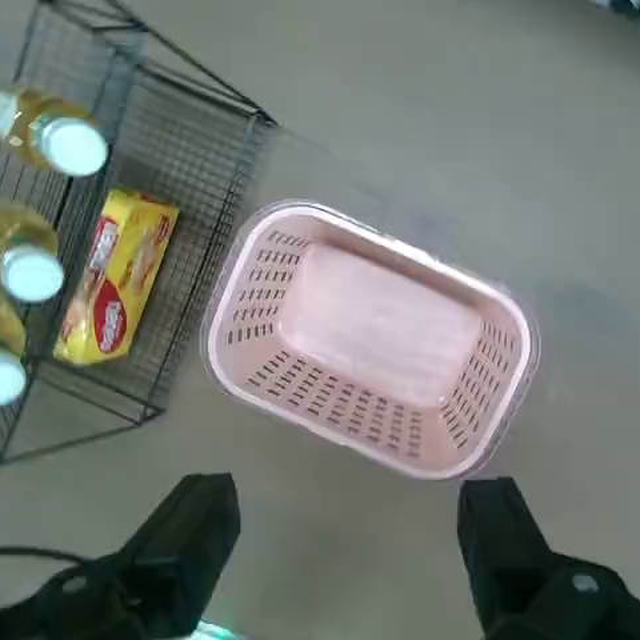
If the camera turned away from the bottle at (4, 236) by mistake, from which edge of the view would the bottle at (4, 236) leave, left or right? left
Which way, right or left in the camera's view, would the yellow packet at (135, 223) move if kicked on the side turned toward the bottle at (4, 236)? right
